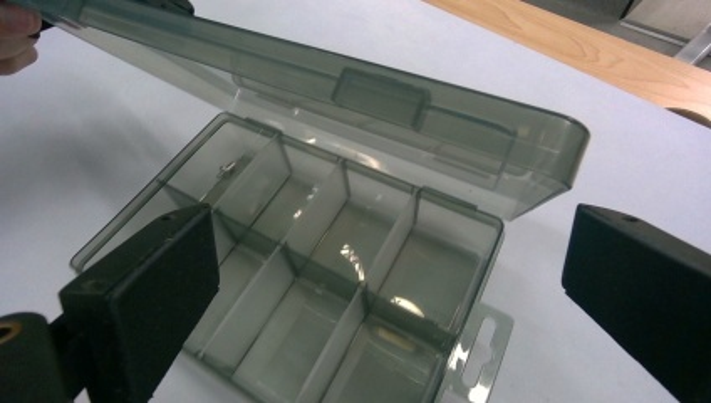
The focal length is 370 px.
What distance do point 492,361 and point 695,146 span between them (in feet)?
0.709

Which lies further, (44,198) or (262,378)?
(44,198)

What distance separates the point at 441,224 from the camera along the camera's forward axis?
0.220 m

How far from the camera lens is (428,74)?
319mm

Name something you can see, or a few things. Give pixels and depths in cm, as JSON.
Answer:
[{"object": "box", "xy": [336, 284], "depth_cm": 20.5}]

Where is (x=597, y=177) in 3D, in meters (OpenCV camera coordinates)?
(0.165, -0.016, 0.246)

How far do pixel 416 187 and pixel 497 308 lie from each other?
0.265ft

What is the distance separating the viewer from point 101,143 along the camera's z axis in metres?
0.302

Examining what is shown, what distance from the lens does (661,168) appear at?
246mm

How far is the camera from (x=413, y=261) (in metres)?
0.222

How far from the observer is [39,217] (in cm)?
26.4

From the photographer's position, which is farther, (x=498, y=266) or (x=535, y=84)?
(x=535, y=84)

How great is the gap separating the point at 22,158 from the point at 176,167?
182 mm

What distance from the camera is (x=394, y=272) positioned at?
218 millimetres

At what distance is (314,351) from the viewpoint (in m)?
0.197

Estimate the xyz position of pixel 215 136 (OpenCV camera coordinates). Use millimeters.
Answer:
(-92, -42, 240)

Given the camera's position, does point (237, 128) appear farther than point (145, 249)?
Yes

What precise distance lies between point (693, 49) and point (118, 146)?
167.0 cm
